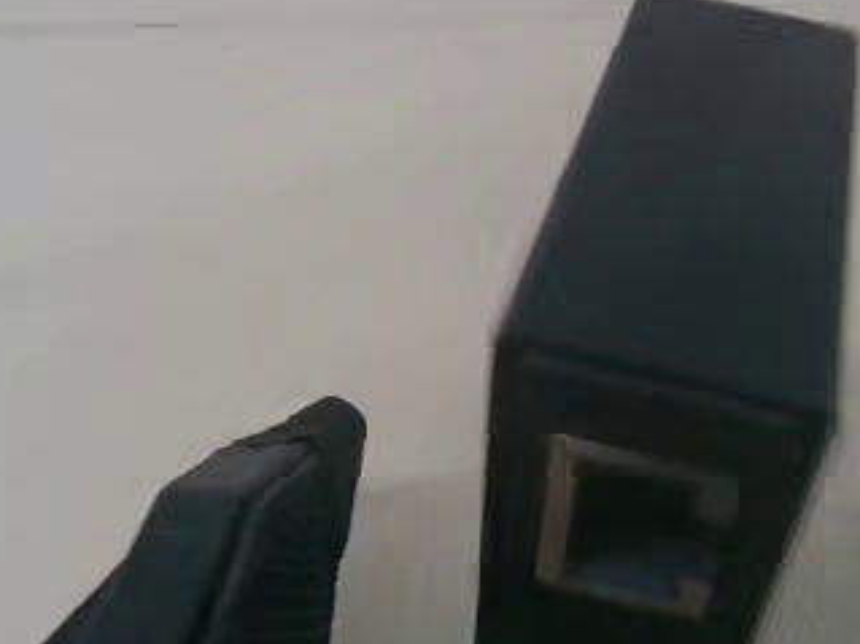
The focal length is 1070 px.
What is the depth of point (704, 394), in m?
0.06
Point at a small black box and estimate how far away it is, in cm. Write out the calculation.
Location: (680, 402)
Endpoints: (492, 377), (826, 452)
Size in pixels = √((826 − 492)² + (452 − 377)²) = 342 px
Physical size ≈ 2.1 cm
Distance from the camera = focal length × physical size / size in pixels = 1070 × 2.1 / 342 = 6.6 cm
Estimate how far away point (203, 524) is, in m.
0.07
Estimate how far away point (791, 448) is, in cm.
6.4
